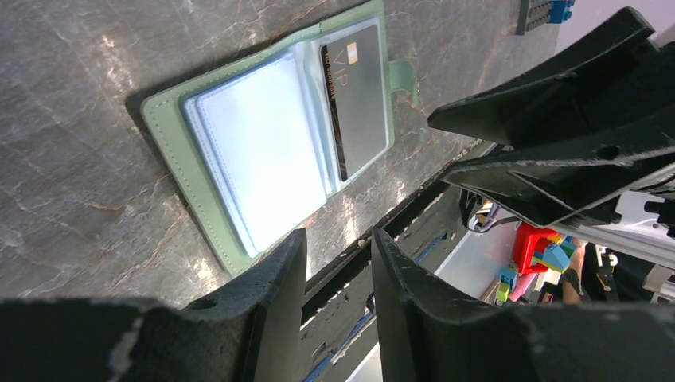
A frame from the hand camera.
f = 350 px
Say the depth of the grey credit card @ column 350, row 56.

19.7 centimetres

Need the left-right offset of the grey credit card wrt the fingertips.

0.7 centimetres to the right

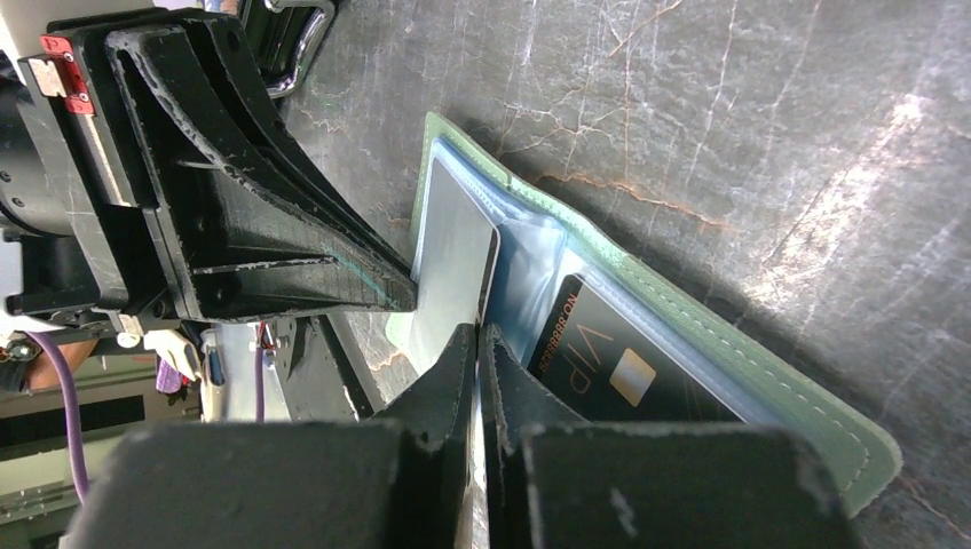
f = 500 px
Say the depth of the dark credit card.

12.0 centimetres

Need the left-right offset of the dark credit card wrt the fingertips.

3.0 centimetres to the right

